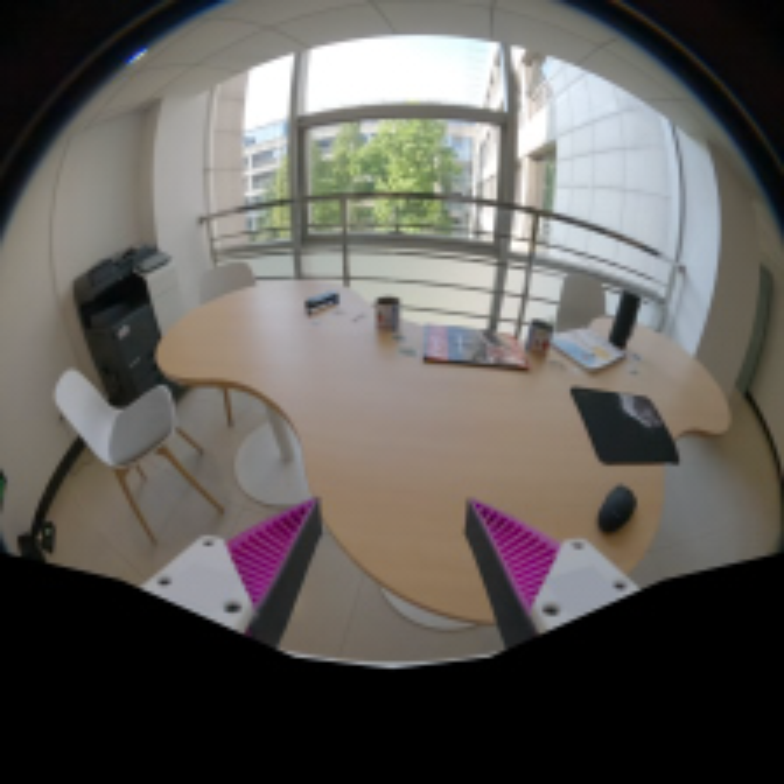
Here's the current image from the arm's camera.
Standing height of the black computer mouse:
4.5 cm.
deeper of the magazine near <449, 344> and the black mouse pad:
The magazine.
